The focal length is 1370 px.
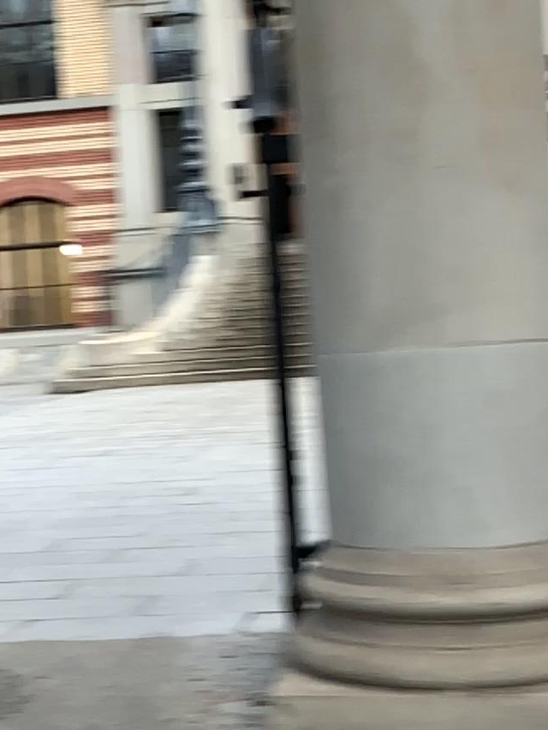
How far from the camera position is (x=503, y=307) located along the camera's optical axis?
200 cm

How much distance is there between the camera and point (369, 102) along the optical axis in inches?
78.4

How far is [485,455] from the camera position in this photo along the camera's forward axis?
78.3 inches

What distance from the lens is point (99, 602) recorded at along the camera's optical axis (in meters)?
3.74

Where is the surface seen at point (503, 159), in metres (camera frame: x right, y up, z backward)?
(0.33, 0.30, -2.00)

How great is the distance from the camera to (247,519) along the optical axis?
15.5 feet

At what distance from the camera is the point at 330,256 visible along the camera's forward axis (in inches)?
80.0

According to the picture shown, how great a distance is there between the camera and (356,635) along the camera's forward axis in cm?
199

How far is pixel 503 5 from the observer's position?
6.58 ft

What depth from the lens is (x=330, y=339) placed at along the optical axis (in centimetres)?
204
